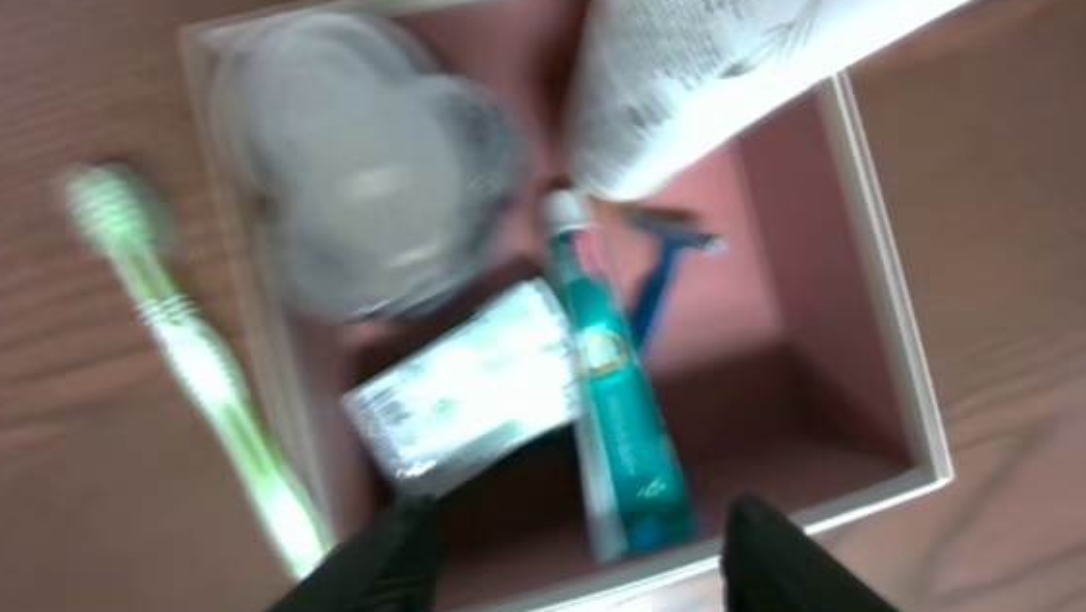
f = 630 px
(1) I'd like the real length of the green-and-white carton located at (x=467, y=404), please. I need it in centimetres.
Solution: Best guess, 8.8 centimetres.
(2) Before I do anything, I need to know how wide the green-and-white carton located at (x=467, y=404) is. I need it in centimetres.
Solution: 5.3 centimetres
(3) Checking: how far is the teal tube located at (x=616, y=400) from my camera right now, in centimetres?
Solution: Maybe 22.6 centimetres.
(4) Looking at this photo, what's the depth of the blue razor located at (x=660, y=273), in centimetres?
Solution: Close to 28.1 centimetres.
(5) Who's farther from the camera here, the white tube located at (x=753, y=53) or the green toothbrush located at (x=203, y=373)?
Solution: It's the green toothbrush.
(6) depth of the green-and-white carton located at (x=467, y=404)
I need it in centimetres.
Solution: It's about 24.6 centimetres away.
